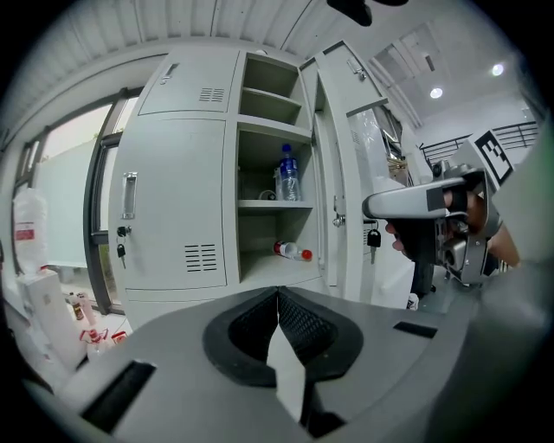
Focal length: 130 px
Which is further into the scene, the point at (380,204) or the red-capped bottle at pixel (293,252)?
The red-capped bottle at pixel (293,252).
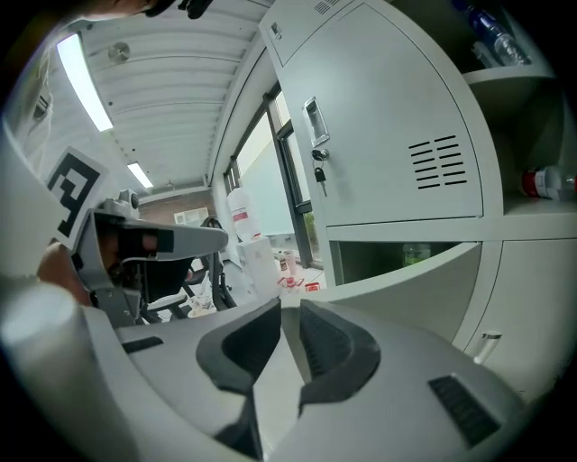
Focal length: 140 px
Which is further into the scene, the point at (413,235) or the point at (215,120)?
The point at (215,120).
